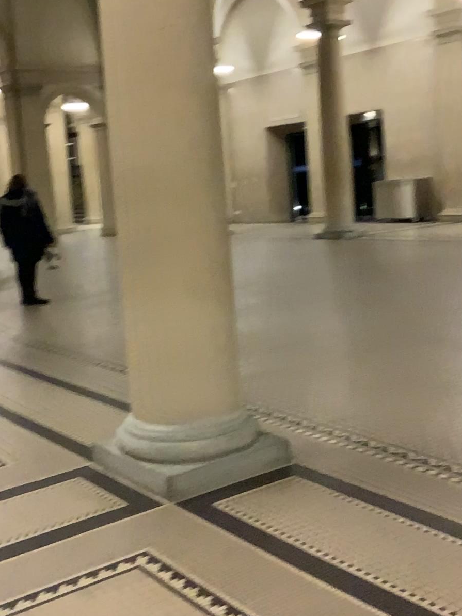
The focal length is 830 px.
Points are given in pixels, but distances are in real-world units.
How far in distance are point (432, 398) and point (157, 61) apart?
2.51m

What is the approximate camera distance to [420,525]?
11.0 feet

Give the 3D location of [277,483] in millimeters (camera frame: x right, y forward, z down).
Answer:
(213, 3897, 805)

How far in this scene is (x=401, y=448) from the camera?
4.23m

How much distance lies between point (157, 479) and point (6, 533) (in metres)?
0.71

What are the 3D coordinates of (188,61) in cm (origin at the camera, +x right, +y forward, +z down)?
(-19, 369, -112)

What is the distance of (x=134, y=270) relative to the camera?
150 inches

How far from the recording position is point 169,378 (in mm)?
3868

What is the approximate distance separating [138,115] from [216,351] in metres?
1.16

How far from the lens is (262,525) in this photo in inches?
135

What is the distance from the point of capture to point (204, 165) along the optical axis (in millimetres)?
3765

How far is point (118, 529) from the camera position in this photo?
11.3 ft

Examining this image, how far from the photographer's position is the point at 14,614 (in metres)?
2.81

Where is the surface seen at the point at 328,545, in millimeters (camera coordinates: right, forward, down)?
(363, 3216, 891)

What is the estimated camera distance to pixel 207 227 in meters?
3.83
